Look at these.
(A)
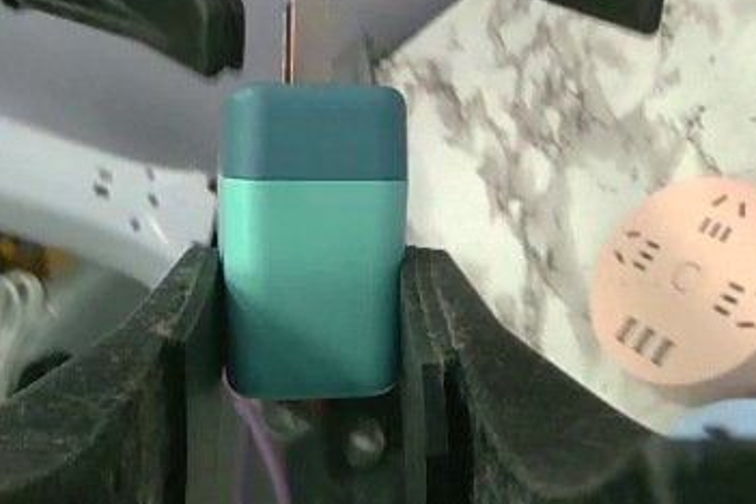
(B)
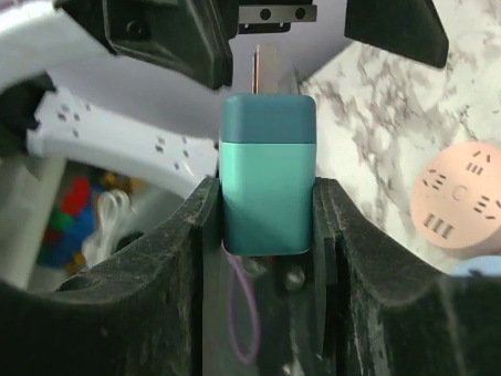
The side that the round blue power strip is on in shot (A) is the right.
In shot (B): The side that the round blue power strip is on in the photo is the right.
